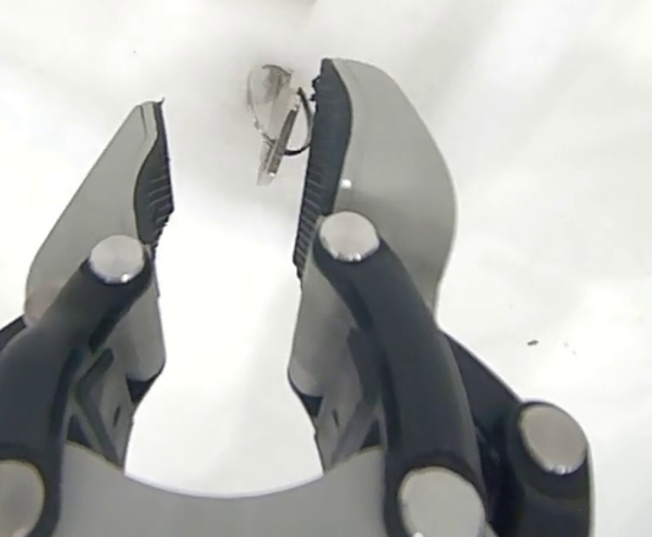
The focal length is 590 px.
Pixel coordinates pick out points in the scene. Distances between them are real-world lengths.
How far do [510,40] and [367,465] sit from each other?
106 mm

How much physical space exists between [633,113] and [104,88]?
0.15 metres

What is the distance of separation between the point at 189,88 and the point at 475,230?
0.10 m

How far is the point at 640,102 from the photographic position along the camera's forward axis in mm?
163

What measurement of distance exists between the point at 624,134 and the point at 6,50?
18.8 centimetres

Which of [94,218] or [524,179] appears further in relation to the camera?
[524,179]

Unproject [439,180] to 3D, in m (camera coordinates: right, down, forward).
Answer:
(0.018, -0.014, 0.098)

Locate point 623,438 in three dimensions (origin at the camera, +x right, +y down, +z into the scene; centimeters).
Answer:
(11.6, 6.6, 26.6)

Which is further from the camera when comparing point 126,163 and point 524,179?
point 524,179

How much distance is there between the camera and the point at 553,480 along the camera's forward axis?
0.08m

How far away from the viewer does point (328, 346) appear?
0.288ft

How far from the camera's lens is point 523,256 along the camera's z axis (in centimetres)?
20.7

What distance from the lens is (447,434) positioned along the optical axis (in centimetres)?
7.3

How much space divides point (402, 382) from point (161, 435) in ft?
0.90

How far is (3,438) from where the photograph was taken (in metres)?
0.07

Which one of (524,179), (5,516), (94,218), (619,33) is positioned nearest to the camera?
(5,516)

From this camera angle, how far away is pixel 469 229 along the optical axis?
0.20 m

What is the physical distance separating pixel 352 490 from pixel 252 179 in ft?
0.44

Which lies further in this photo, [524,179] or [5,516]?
[524,179]

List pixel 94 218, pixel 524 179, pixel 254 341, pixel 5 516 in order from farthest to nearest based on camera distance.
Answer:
pixel 254 341, pixel 524 179, pixel 94 218, pixel 5 516

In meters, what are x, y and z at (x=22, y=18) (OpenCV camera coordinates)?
(-0.089, -0.070, 0.149)

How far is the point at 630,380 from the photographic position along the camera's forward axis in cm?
24.2

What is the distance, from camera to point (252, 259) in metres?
0.23
